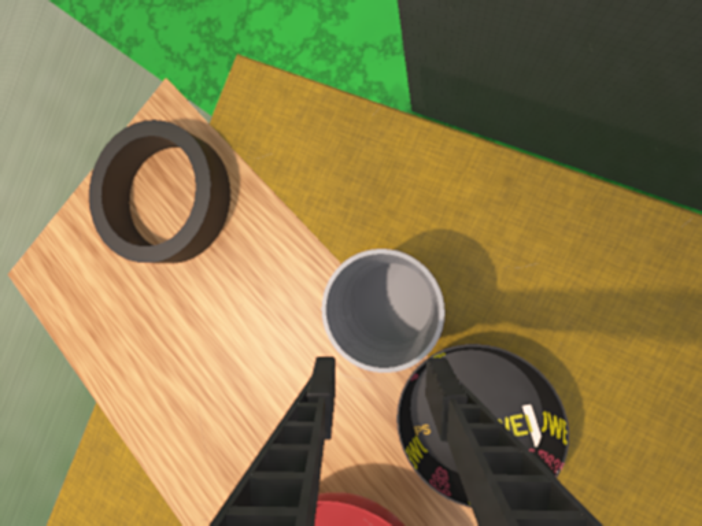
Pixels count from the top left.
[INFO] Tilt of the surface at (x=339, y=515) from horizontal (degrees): 0
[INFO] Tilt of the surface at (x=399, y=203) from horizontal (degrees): 0
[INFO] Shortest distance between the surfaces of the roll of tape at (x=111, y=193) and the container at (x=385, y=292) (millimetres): 102
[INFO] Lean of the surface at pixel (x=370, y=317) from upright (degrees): 90
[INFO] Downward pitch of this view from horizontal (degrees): 77
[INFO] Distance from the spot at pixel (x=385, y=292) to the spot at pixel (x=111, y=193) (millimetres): 210
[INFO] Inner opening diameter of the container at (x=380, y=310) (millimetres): 56
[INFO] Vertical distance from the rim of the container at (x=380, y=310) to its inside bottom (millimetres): 50
